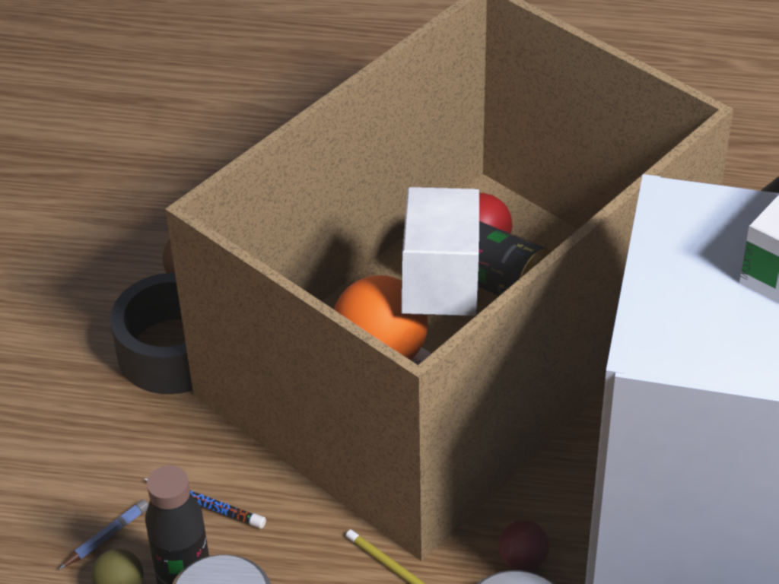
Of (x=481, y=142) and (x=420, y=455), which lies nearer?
(x=420, y=455)

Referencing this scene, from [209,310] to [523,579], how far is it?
324 millimetres

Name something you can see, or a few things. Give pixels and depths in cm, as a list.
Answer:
- bottle [173,523]: 132.8 cm
- block [440,252]: 136.6 cm

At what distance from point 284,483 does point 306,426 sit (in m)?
0.073

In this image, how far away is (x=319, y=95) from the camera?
182.5cm

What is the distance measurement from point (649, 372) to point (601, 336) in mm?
329

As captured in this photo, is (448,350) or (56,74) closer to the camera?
(448,350)

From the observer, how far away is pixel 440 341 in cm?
158.9

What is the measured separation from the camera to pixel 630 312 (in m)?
1.193

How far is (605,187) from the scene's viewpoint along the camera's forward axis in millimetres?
1618

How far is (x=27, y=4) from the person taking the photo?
193.8 centimetres

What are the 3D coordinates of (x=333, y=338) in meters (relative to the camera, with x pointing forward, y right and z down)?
(1.327, -0.041, 0.034)

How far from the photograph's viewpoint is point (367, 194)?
5.230 ft

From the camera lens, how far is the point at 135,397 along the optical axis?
5.103ft

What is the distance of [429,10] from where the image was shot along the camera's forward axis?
1917mm

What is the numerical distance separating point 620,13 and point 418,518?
726 mm

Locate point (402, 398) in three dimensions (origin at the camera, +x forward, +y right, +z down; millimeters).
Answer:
(1305, 10, 76)
